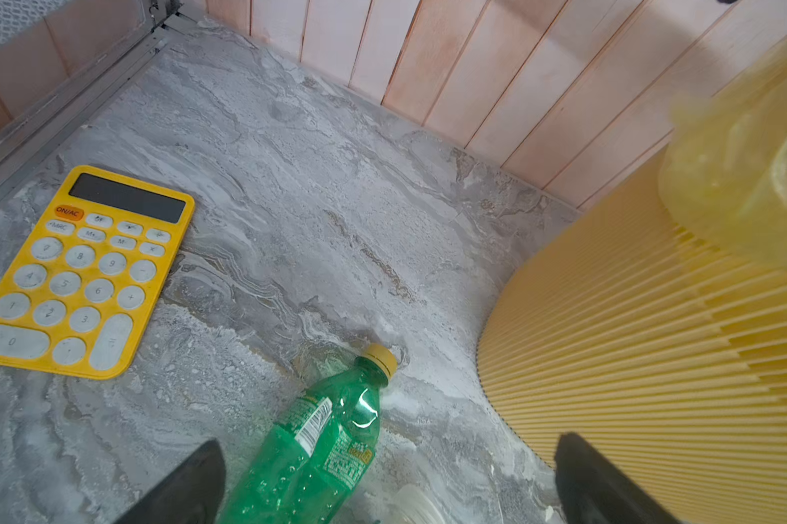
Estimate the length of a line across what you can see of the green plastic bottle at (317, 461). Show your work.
Real size ≈ 6.8 cm
Edge pixels: (270, 432), (355, 486)
Apparent size = √((355 − 270)² + (486 − 432)²) = 101 px
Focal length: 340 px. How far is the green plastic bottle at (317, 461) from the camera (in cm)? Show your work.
Distance from the camera = focal length × real size ÷ apparent size = 340 × 6.8 ÷ 101 = 22.9 cm
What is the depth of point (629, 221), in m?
0.21
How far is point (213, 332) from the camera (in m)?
0.26
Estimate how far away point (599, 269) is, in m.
0.22
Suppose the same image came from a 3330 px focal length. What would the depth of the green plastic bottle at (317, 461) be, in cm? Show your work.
Distance from the camera = focal length × real size ÷ apparent size = 3330 × 6.8 ÷ 101 = 224.2 cm
